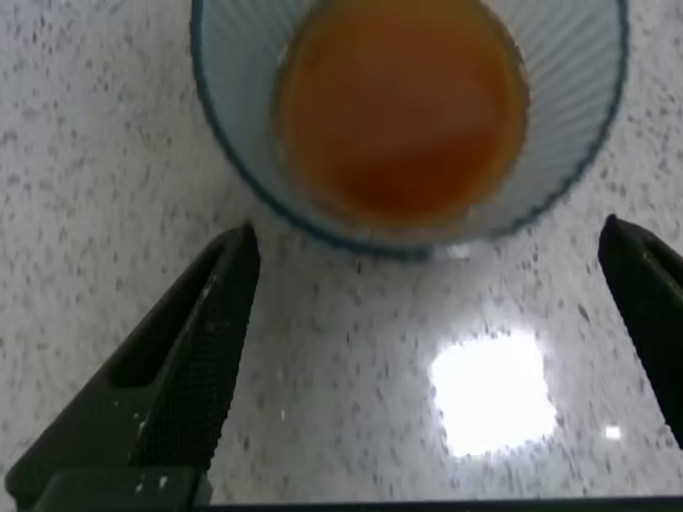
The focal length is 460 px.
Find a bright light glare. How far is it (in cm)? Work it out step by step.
Pixel: (494, 387)
Opposite edges: (479, 338), (504, 449)
Span in the image = √((504 - 479)² + (449 - 338)²) = 114 px
Real span ≈ 5.1 cm
Depth = focal length · real span / span in the image = 460 · 5.1 / 114 = 20.6 cm
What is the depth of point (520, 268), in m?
0.200
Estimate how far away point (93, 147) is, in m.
0.191
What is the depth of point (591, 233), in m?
0.200
